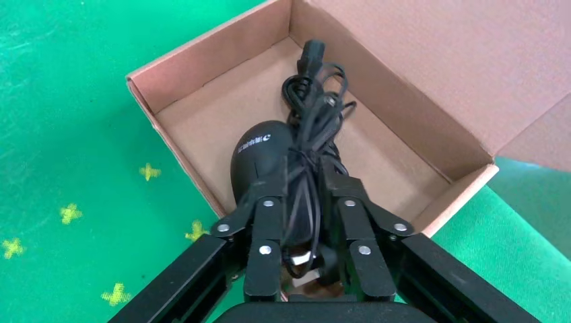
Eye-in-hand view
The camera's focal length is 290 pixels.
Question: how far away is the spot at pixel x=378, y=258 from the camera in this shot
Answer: Roughly 8.3 cm from the viewpoint.

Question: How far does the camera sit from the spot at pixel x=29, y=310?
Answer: Maybe 19.5 cm.

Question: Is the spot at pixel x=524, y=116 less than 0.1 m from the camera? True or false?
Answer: False

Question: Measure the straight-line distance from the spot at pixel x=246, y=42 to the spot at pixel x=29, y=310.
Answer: It comes to 26.2 cm.

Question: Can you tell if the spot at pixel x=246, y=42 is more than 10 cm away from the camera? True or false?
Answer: True

